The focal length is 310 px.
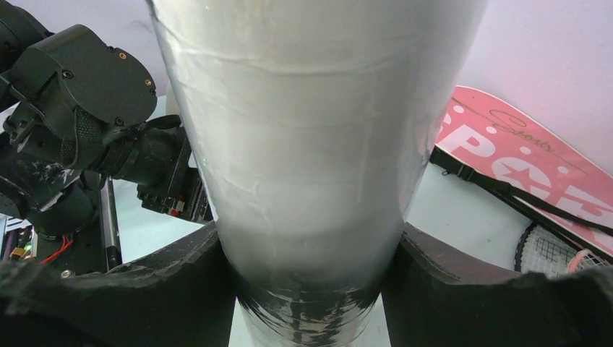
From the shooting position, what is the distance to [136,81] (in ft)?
0.72

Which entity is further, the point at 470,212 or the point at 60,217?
the point at 470,212

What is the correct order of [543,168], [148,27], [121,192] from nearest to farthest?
[121,192] < [543,168] < [148,27]

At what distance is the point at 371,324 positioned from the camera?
0.35m

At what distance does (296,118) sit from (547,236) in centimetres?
52.4

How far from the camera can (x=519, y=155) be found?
1.771 feet

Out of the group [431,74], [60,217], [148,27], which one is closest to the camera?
[431,74]

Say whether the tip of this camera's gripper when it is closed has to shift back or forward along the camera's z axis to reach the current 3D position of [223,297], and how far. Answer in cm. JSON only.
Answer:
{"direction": "back", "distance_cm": 3.9}

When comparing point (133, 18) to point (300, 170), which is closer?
point (300, 170)

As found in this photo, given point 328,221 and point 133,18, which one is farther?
point 133,18

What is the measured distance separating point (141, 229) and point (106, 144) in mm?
220

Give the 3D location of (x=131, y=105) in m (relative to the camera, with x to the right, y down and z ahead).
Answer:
(-0.124, -0.048, 0.215)

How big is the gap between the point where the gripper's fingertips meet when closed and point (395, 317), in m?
0.06

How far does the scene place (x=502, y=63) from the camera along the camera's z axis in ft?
2.03

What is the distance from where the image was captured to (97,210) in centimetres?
42.0

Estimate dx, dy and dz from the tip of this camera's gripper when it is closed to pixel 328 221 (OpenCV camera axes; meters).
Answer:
(0.005, -0.007, -0.075)

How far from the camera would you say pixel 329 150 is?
0.06 metres

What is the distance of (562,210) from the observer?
1.468 feet

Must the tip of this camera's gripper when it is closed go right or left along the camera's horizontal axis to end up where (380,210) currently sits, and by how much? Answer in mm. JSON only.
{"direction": "right", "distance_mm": 19}

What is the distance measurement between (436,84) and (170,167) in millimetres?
278

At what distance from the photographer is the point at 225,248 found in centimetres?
9.6

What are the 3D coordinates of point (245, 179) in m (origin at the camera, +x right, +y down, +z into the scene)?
(-0.014, 0.001, 0.069)

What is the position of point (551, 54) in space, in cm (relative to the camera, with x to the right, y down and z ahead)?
(42.5, -21.0, 54.1)

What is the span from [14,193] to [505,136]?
708mm

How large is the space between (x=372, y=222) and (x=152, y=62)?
669mm

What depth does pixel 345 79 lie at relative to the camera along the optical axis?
0.05 metres

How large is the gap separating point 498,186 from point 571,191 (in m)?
0.12
